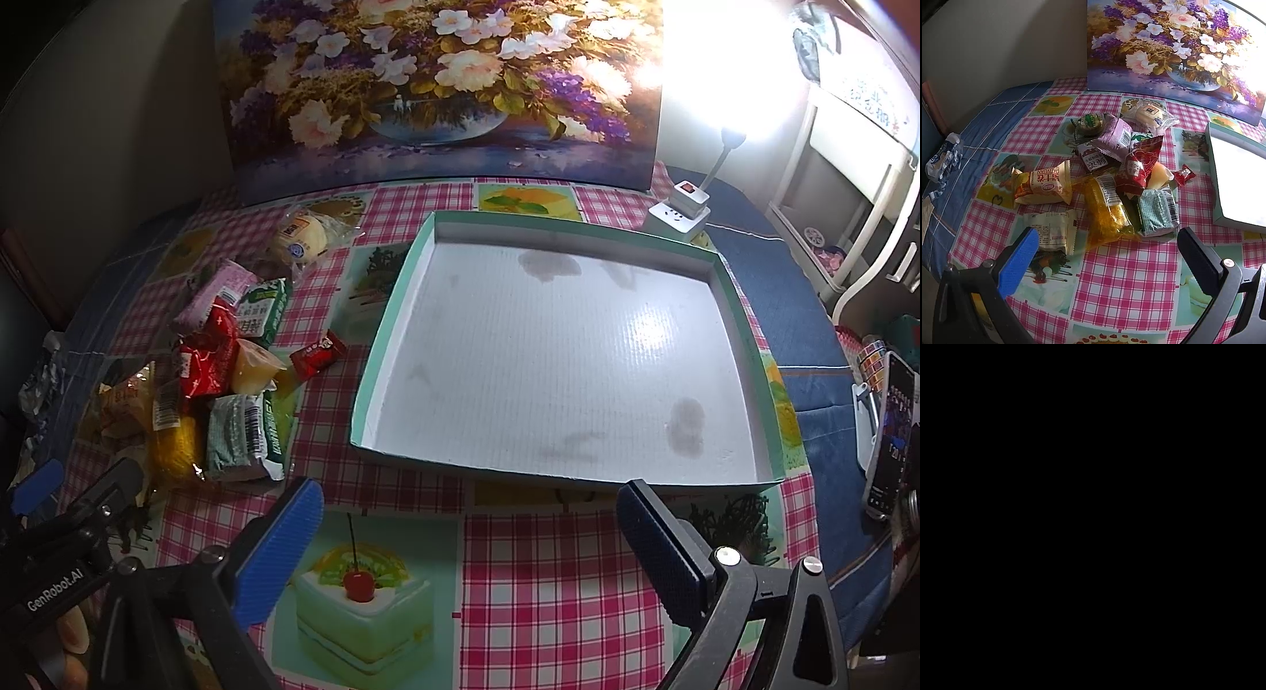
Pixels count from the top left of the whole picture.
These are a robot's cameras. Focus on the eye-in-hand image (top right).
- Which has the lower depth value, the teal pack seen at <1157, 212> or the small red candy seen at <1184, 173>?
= teal pack
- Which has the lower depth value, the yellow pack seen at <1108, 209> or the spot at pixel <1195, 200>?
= yellow pack seen at <1108, 209>
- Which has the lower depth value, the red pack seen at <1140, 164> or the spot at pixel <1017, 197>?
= red pack seen at <1140, 164>
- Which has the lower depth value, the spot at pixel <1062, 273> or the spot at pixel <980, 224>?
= spot at pixel <1062, 273>
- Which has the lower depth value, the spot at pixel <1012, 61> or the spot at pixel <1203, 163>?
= spot at pixel <1203, 163>
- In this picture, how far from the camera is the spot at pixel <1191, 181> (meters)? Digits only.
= 0.239
